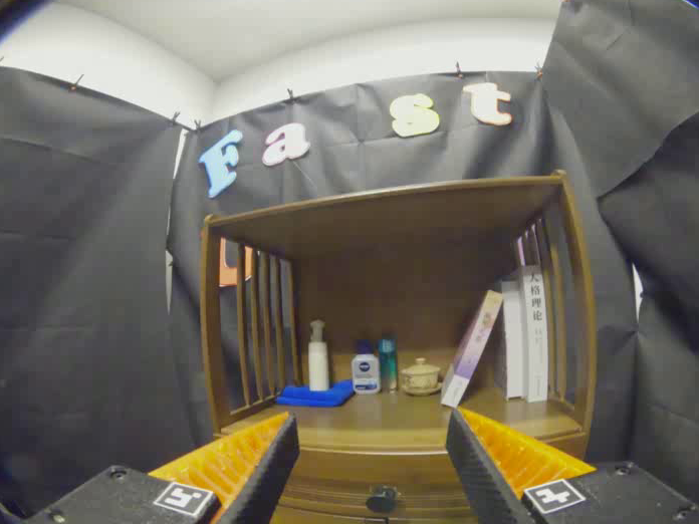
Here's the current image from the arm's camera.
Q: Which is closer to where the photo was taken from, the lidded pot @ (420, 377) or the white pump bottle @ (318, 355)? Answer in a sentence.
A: The lidded pot is the nearer one.
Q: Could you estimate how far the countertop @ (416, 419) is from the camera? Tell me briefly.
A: About 17.8 inches.
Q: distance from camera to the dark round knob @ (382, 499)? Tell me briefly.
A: About 11.3 inches from the camera.
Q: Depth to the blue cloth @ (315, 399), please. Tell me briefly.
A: Looks like 22.7 inches.
